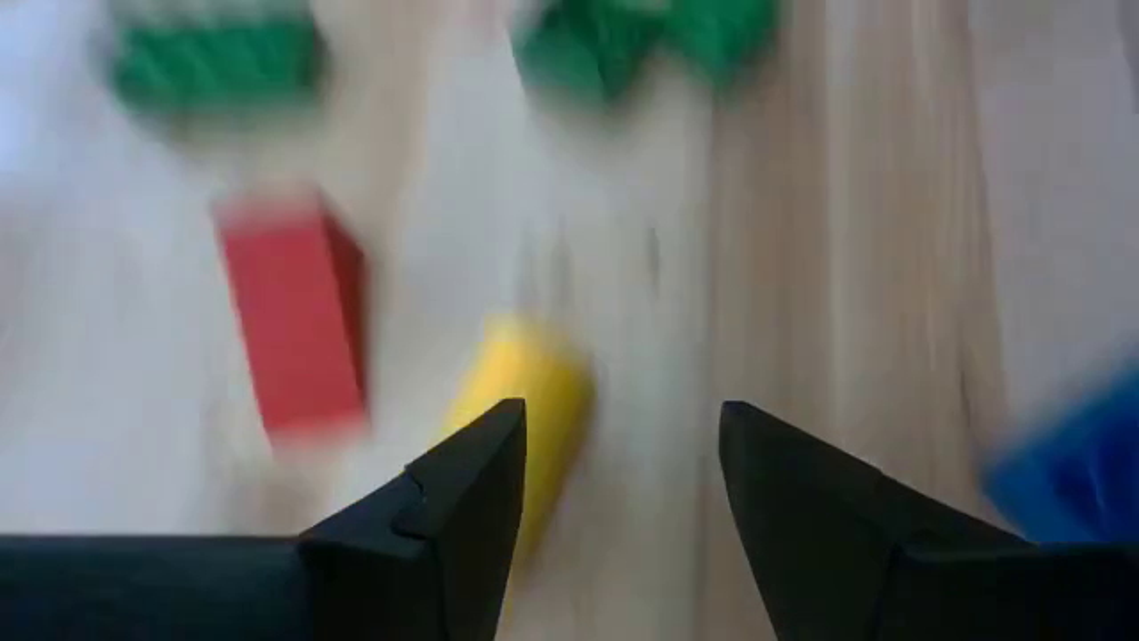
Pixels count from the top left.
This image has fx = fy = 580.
Suppose a bug flipped the camera feed horizontally. Would the red block near x=294, y=259 then show up to the left or right of the yellow block near x=531, y=367? Answer: right
To shift the view from the yellow block near x=531, y=367 toward the red block near x=294, y=259, should the camera pan left or right? Answer: left
